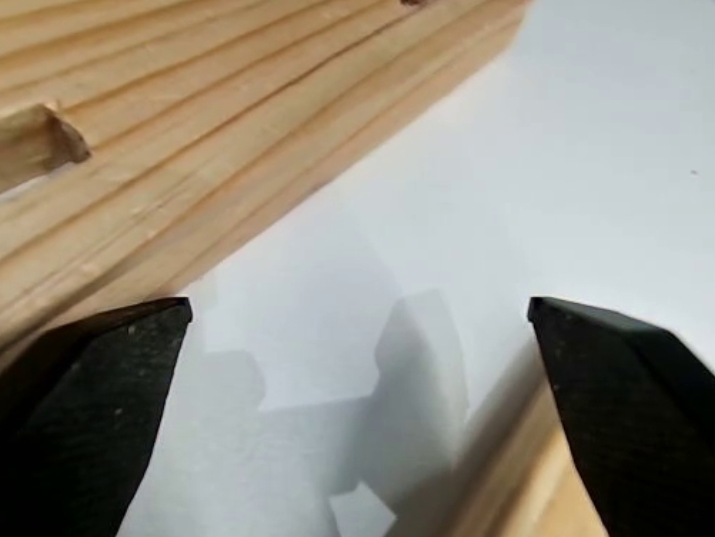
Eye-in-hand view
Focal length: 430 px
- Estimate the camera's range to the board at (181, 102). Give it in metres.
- 0.103 meters.
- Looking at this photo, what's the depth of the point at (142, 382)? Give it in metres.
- 0.082 meters.
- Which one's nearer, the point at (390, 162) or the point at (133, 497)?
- The point at (133, 497).
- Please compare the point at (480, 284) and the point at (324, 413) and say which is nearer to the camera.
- The point at (324, 413).
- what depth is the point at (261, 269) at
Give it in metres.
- 0.115 meters.
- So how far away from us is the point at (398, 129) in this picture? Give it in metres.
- 0.145 meters.
